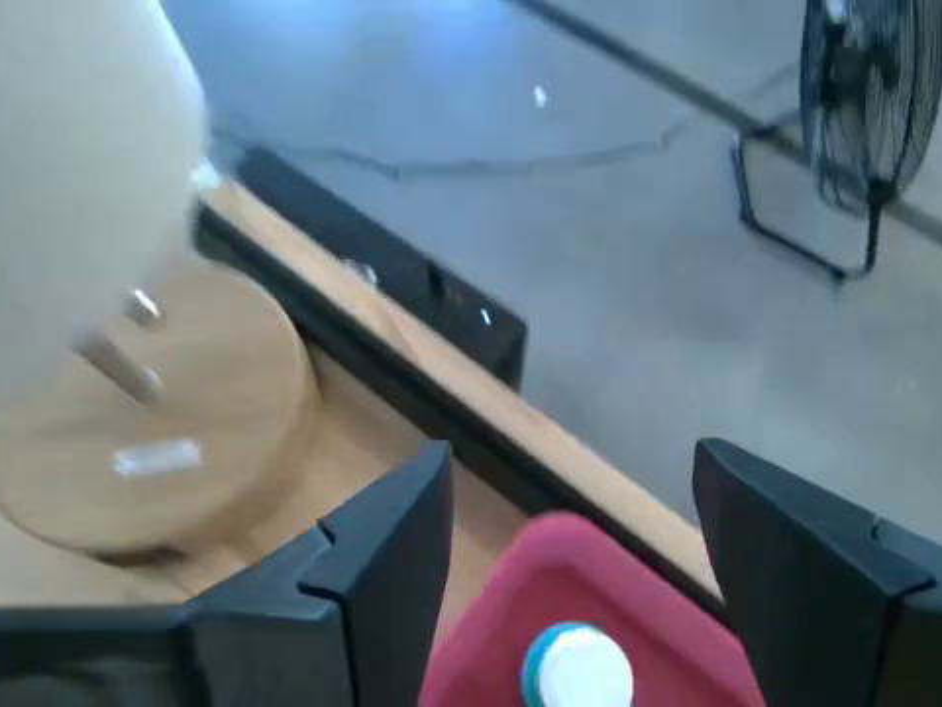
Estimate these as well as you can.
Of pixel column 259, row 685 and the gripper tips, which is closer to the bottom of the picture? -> Pixel column 259, row 685.
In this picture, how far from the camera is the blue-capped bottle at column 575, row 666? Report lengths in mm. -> 187 mm.
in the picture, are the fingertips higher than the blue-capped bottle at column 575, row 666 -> Yes.
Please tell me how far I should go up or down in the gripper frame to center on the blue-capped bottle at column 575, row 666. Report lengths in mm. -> Down: 97 mm.
